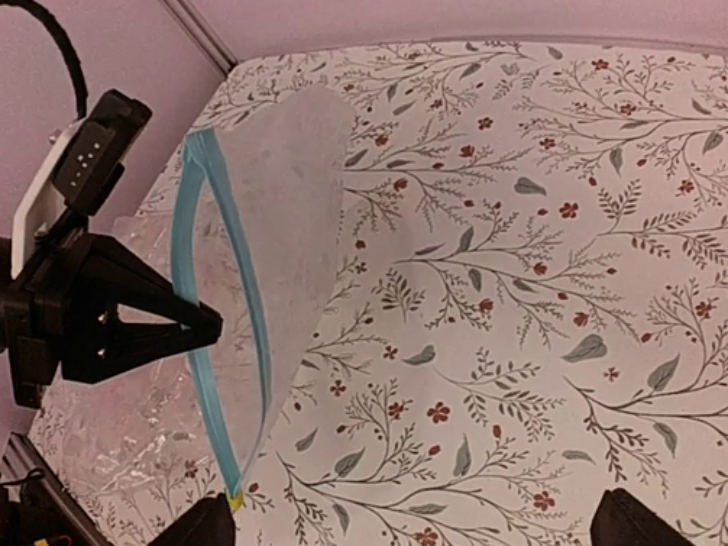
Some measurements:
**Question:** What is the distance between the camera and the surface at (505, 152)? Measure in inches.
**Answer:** 17.7

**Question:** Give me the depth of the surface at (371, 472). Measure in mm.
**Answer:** 363

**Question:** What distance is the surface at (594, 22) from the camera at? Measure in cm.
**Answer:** 46.9

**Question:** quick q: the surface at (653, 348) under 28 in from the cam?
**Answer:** yes

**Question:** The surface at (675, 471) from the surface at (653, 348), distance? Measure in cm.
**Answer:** 9.1

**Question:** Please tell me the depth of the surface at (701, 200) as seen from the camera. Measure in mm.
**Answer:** 338

